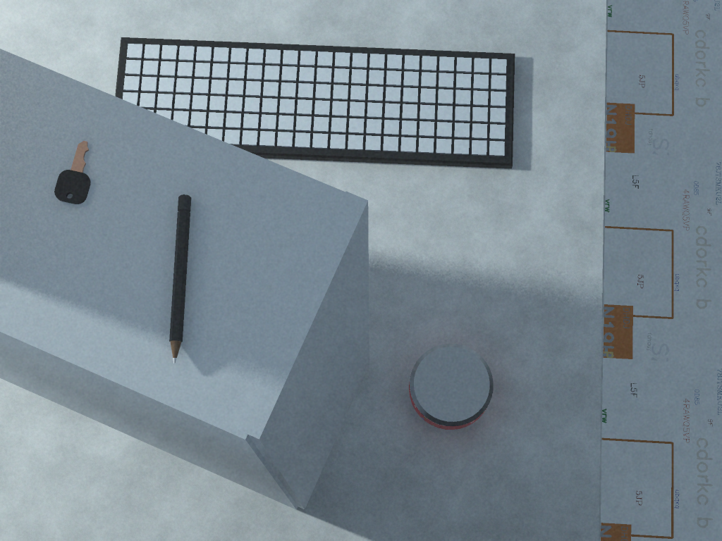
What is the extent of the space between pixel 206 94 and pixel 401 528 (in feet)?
1.67

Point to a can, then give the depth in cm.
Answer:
[450,386], 135.6 cm

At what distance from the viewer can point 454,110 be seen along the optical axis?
4.762 ft

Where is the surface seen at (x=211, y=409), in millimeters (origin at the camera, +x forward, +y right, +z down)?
(813, -91, 85)

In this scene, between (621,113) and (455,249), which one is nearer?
(455,249)

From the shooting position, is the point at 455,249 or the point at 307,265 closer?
the point at 307,265

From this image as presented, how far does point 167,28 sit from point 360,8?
216mm

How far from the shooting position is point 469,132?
4.731ft

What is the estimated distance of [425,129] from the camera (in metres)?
1.44

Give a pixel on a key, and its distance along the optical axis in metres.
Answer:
(74,179), 0.847 metres

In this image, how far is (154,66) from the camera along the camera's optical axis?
1.46 meters

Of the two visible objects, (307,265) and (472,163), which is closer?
(307,265)

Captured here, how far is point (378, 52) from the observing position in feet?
4.82

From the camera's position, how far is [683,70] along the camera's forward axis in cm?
213.7

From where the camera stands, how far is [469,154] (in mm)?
1439

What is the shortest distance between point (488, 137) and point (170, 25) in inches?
14.85

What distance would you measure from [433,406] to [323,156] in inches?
11.72

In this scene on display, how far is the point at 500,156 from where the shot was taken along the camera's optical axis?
4.715 ft

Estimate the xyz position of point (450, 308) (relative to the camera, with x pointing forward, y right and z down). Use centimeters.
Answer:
(141.2, 9.4, 4.0)
